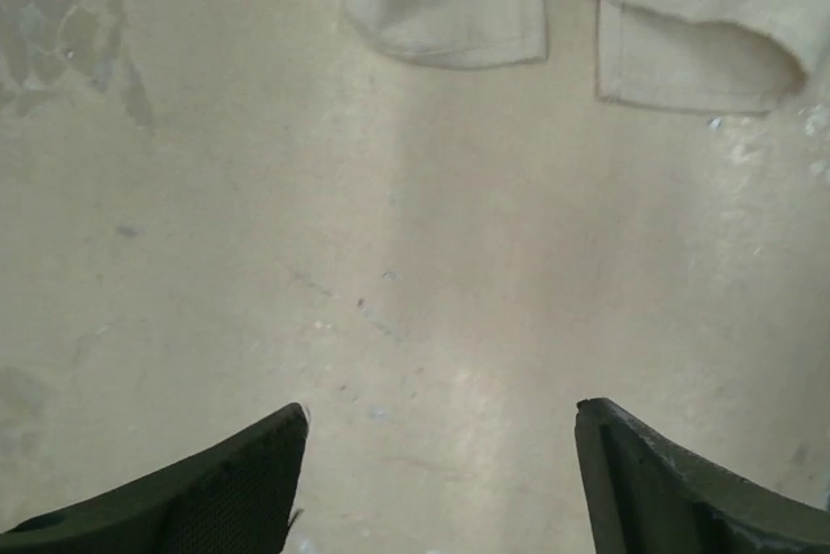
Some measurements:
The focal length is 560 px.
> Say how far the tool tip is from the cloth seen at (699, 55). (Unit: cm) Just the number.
20.6
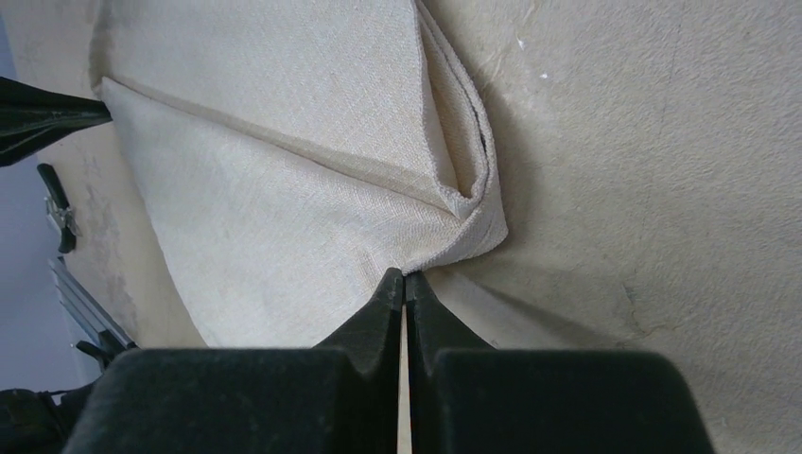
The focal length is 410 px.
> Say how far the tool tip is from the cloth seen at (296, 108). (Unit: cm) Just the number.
9.4
